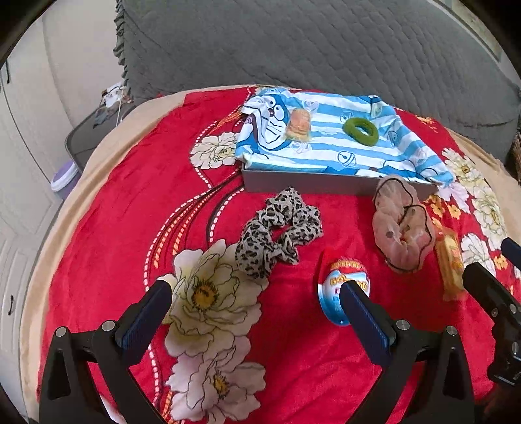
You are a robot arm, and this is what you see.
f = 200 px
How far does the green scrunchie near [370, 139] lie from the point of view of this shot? 0.312 m
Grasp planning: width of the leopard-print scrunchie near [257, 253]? 0.059 m
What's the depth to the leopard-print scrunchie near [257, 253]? 0.190 m
